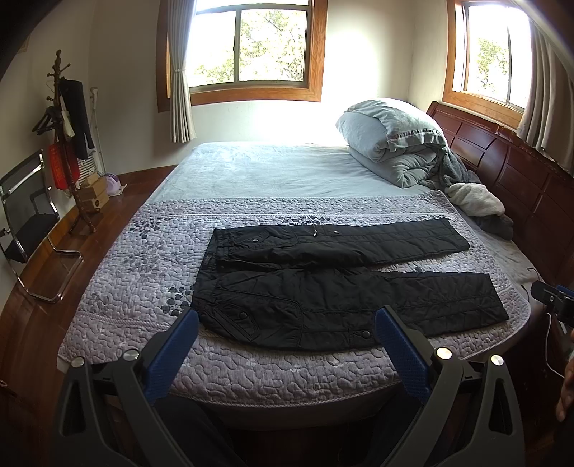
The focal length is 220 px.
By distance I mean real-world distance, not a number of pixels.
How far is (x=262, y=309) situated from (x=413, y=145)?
1.181 meters

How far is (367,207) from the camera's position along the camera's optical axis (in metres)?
0.897

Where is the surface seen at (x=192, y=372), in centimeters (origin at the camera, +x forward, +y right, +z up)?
(34.8, -18.5, -25.2)

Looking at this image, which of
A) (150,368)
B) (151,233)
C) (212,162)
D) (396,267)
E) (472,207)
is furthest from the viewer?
(212,162)

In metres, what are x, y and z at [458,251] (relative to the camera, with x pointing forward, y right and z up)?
(0.654, 0.660, -0.031)

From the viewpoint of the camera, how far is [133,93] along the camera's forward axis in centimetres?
150.1

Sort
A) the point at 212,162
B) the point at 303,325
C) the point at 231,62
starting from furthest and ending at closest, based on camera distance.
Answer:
the point at 231,62, the point at 212,162, the point at 303,325

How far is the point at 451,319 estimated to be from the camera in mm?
444

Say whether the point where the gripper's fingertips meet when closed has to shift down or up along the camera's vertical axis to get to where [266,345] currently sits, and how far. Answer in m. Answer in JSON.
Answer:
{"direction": "down", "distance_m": 0.169}

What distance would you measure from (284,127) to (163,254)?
6.252ft

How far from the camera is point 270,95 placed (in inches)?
71.06

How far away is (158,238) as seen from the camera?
0.665 metres

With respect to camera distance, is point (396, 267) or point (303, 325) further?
point (396, 267)

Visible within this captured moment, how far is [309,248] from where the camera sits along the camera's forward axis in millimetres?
601

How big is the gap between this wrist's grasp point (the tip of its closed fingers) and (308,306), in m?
0.368

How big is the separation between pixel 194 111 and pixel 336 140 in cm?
152.3

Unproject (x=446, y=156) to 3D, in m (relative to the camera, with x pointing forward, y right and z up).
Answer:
(1.016, 0.990, 0.541)

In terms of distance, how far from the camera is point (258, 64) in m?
1.662

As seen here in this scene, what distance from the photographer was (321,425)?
16.37 inches

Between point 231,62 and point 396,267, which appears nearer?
point 396,267

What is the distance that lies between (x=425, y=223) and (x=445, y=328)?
50.5cm

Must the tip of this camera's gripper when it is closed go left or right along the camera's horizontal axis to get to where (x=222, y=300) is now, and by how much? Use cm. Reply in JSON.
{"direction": "left", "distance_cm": 14.4}

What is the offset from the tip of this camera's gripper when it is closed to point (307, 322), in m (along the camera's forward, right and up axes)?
(0.316, 0.045, -0.133)

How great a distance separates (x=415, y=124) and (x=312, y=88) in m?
1.301

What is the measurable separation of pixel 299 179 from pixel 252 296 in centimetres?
79.5

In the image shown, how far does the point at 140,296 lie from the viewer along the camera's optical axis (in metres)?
0.459

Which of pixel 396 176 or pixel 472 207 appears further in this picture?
pixel 396 176
